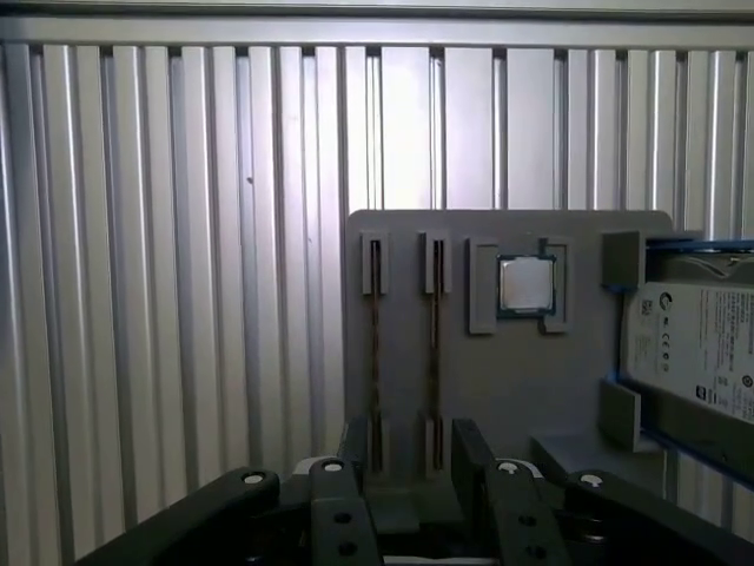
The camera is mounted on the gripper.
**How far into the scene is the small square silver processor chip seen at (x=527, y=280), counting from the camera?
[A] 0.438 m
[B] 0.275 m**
B

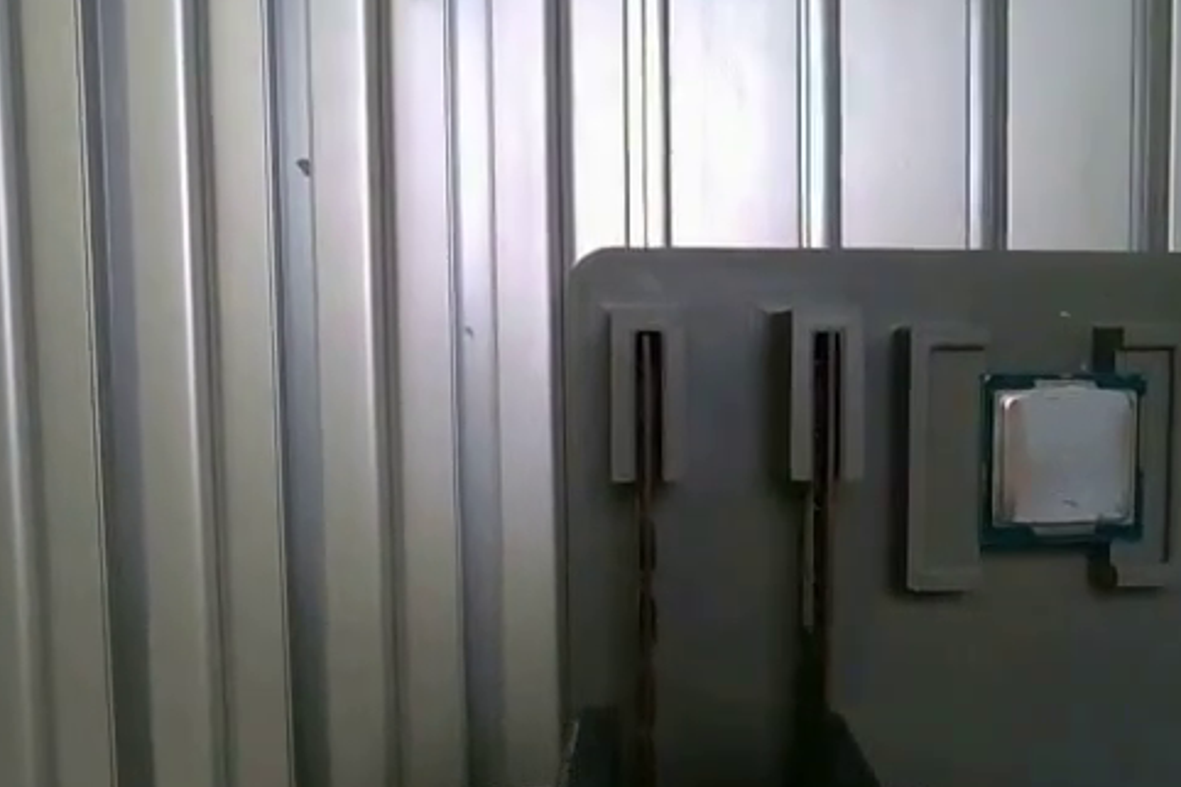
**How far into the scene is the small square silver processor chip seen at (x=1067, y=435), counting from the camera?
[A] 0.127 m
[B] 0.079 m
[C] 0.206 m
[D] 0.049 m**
C

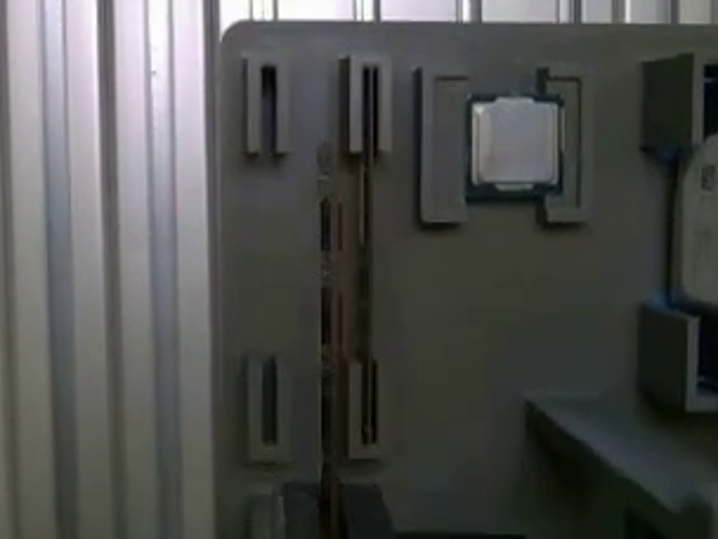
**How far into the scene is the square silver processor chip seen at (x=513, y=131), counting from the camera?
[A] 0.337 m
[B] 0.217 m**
A

